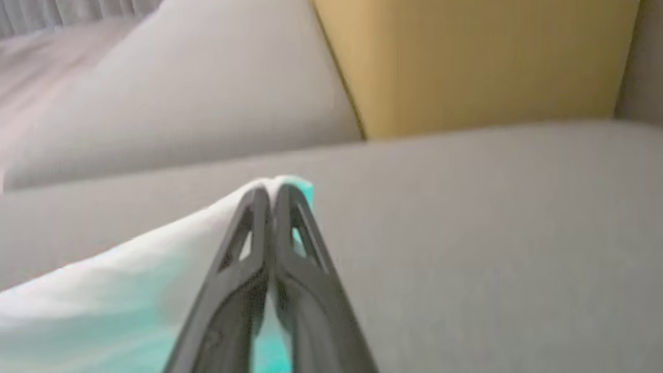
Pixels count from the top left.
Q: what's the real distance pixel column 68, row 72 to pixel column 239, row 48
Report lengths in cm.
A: 192.7
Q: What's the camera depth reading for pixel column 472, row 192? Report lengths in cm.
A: 38.7
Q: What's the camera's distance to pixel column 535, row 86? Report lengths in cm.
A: 57.6
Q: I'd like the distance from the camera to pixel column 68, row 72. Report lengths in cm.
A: 226.7
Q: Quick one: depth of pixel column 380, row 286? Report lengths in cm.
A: 30.3
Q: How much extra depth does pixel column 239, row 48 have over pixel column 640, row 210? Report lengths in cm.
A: 49.7
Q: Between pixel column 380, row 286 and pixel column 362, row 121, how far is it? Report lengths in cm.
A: 42.8
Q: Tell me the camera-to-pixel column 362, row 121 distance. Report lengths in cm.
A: 69.8
